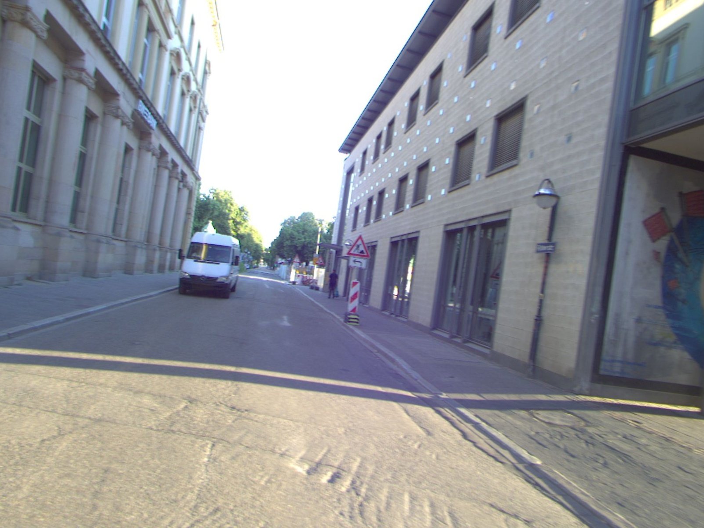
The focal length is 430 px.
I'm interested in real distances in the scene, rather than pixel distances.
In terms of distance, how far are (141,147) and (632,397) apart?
66.0ft

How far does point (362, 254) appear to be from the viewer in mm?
14729

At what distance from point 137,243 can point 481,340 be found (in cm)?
1565

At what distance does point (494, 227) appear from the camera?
11350mm

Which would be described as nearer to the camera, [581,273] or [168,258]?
[581,273]

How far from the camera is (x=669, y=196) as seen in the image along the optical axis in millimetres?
7803

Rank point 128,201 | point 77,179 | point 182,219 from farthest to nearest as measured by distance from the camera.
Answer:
point 182,219
point 128,201
point 77,179

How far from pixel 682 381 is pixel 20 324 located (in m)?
11.3

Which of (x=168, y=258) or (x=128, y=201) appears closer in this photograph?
(x=128, y=201)

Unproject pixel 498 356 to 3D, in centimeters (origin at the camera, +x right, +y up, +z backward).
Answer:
(331, -202, -987)

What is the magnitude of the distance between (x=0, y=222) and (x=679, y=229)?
13.6 meters

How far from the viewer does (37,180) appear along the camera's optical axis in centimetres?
1184

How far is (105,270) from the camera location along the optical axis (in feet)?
51.9

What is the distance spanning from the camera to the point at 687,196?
7.84m

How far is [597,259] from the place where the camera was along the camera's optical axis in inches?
295

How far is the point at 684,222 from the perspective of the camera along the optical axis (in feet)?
25.7

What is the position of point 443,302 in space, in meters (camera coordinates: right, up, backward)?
(2.90, -1.16, -13.81)

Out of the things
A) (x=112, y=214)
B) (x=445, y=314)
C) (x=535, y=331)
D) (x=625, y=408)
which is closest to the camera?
(x=625, y=408)

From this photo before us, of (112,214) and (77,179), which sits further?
(112,214)

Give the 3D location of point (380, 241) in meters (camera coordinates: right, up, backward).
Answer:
(1.40, 1.08, -21.68)

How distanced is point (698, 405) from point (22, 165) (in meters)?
16.0

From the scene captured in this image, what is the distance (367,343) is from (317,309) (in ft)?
30.0

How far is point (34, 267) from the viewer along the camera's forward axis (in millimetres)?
11618
